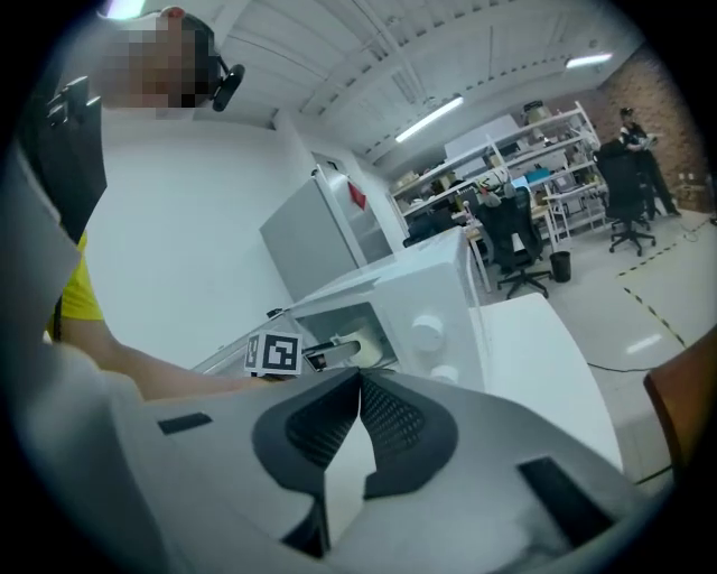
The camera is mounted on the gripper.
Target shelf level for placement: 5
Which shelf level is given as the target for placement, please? Level 5
What's the length of the vector from the point seen at <366, 345> to point <312, 325>? 18 cm
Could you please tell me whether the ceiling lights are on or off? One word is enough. On
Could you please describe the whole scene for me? This is a wide, fisheye view of a bright white workshop or lab, with a gripper's jaws in the foreground and a white appliance with round knobs just beyond them. A person in a yellow top is close by on the left, and another person stands far off by a brick wall on the right. Shelves full of assorted items, desks and black office chairs fill the background.
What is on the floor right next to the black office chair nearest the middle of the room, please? A black waste bin
